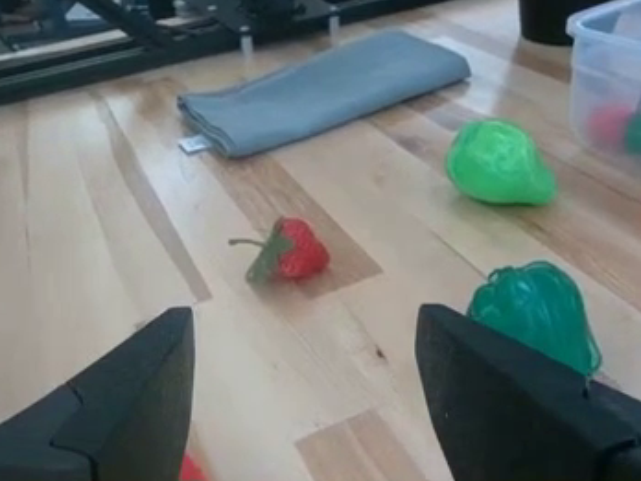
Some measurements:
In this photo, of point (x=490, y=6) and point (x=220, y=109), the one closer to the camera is point (x=220, y=109).
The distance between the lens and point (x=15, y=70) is 59 centimetres.
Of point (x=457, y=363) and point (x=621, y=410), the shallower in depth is point (x=621, y=410).
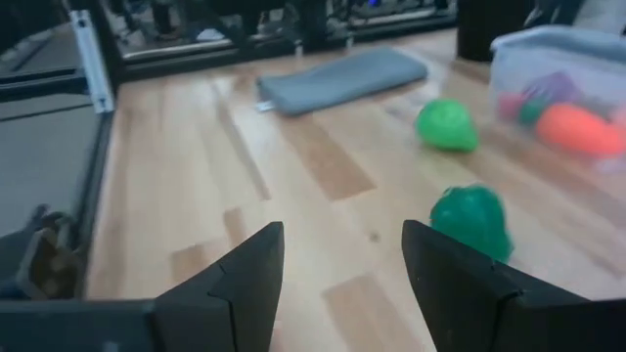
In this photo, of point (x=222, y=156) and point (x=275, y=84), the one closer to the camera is point (x=222, y=156).
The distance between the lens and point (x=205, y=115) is 41 centimetres.
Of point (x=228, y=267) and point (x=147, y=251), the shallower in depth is point (x=228, y=267).
